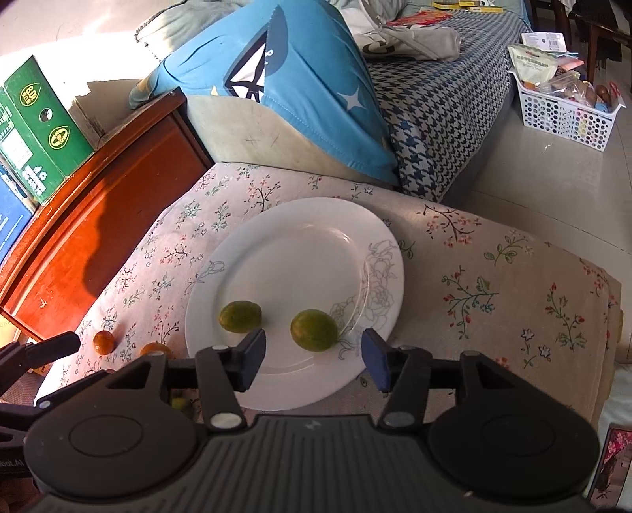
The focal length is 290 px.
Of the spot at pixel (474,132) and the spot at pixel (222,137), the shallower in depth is the spot at pixel (222,137).
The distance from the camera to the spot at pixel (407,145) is 32.3 cm.
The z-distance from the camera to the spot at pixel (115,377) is 6.6 cm.
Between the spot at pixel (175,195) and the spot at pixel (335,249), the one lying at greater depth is the spot at pixel (175,195).
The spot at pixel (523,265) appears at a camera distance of 18.5 cm.
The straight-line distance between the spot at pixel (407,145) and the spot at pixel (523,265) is 20.6 cm.
